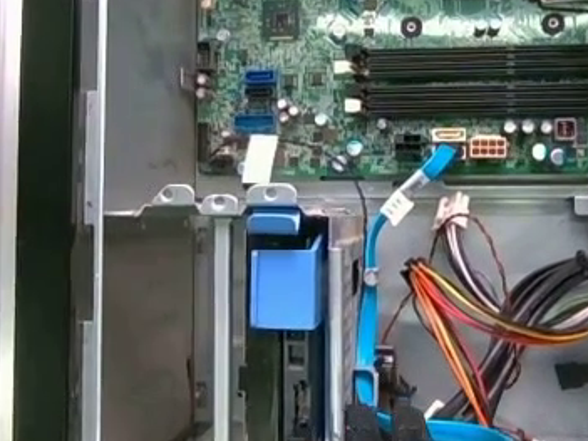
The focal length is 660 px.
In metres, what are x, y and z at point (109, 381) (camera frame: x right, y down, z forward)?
(-0.073, 0.064, 0.275)

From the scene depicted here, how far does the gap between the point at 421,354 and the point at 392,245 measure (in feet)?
0.201

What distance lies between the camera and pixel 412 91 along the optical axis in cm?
34.2

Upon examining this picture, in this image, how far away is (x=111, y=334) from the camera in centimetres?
28.0

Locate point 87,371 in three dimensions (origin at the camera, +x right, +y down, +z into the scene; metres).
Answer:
(-0.067, 0.049, 0.225)

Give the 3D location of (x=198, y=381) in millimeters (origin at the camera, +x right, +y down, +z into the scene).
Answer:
(-53, 90, 385)

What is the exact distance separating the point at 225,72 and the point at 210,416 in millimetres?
194

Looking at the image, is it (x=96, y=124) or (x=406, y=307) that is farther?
(x=406, y=307)

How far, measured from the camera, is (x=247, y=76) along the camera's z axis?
0.359 metres

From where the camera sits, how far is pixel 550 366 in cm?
35.0

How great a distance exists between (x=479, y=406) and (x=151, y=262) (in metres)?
0.165

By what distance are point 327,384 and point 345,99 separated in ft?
0.572

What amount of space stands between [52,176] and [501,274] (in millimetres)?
232

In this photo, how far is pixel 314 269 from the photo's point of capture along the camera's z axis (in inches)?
8.63

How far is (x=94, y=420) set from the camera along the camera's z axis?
0.735 ft

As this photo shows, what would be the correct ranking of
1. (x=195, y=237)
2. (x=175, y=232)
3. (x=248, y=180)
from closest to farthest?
(x=248, y=180)
(x=175, y=232)
(x=195, y=237)

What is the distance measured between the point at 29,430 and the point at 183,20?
22.1 centimetres

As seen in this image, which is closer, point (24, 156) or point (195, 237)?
point (24, 156)

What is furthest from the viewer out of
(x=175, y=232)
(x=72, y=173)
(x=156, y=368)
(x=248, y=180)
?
(x=175, y=232)

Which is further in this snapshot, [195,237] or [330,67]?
[195,237]

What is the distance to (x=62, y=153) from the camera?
21.9 cm

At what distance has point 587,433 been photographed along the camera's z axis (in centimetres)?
34.7

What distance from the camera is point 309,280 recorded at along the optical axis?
0.720 feet
